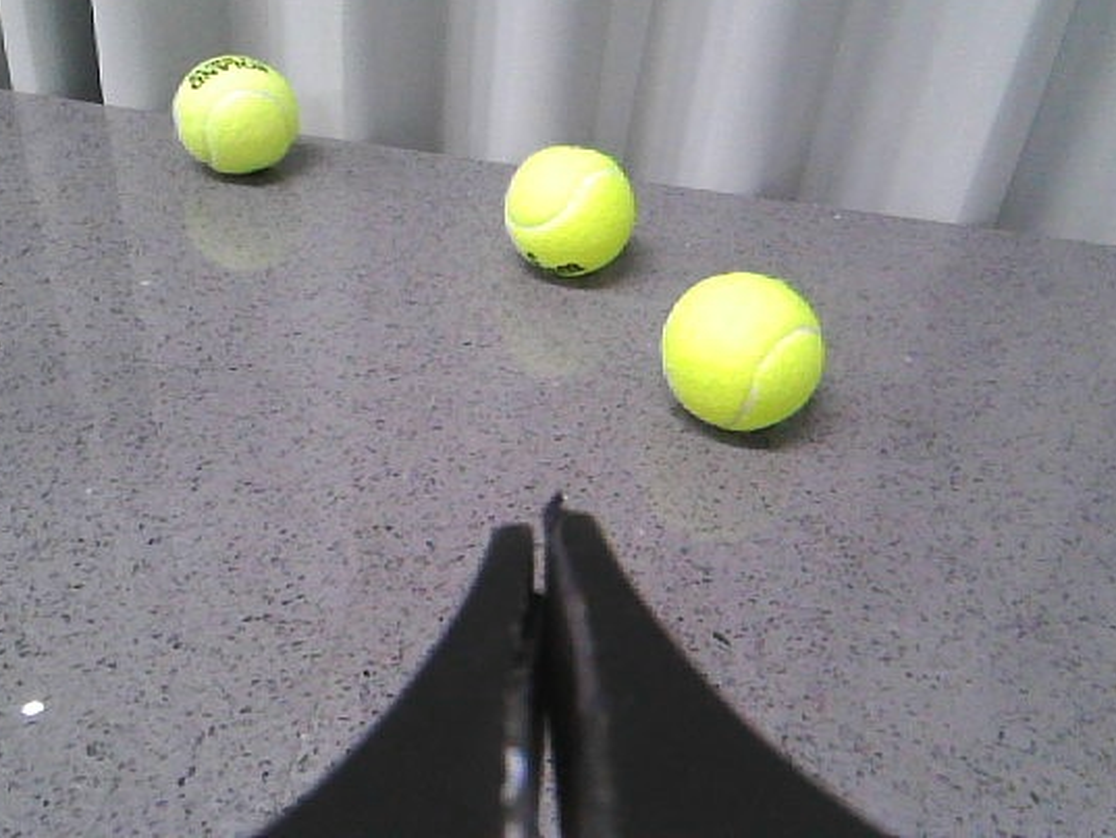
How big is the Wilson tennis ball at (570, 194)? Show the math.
Real span ≈ 6.5 cm
Opposite edges: (570, 146), (570, 275)
Apparent span = 275 - 146 = 129 px
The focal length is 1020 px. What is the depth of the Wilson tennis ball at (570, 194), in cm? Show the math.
Distance from the camera = focal length · real span / apparent span = 1020 · 6.5 / 129 = 51.4 cm
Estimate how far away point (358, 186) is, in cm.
61.0
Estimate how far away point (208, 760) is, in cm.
28.9
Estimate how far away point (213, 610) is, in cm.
33.3
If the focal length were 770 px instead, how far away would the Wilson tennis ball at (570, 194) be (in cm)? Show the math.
Distance from the camera = focal length · real span / apparent span = 770 · 6.5 / 129 = 38.8 cm
